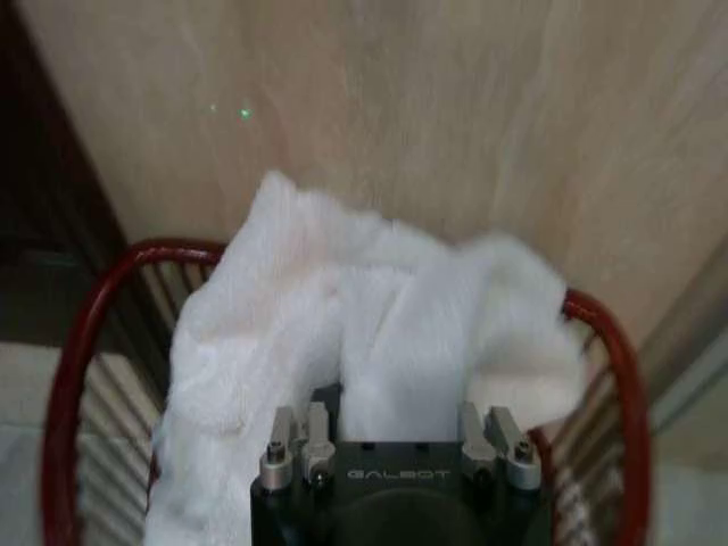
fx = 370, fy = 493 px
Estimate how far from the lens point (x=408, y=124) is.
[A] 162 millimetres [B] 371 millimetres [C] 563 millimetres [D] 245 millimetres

D

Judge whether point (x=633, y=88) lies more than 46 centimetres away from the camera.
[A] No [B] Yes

A

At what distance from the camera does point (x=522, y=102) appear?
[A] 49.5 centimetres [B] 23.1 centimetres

B

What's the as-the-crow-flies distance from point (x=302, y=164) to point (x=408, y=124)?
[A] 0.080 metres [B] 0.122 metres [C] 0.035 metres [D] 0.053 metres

A

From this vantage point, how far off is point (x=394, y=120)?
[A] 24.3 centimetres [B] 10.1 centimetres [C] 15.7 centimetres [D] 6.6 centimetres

A

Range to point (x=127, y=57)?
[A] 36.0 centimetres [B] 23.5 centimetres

B

